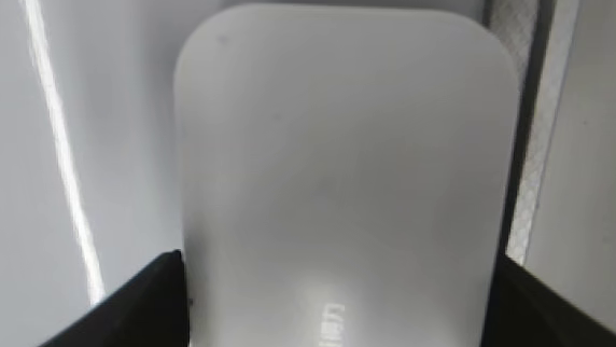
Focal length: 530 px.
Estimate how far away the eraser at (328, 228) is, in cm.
10.1
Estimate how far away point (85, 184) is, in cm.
14.5
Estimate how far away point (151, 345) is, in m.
0.098
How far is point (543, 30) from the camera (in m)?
0.116
